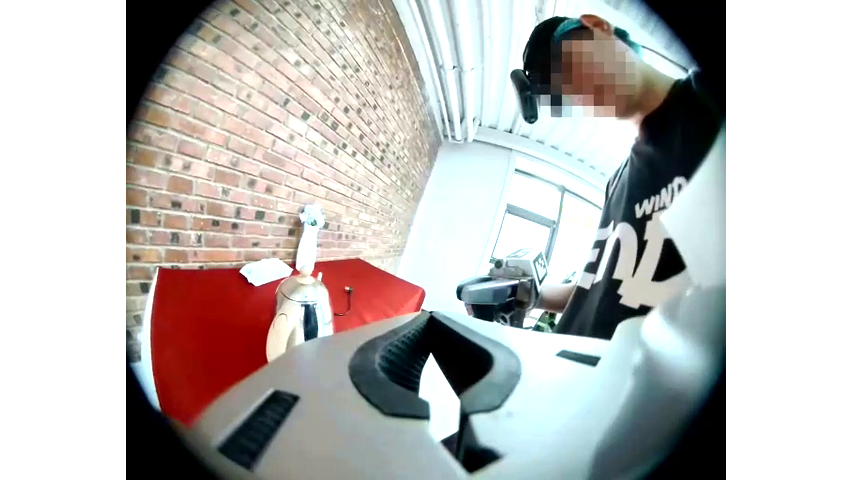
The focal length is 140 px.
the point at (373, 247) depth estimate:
4.3 feet
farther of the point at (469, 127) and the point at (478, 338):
the point at (469, 127)
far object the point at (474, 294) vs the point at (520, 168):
the point at (520, 168)
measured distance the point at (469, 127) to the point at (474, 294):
6.6 feet
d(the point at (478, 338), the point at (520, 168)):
8.6 feet
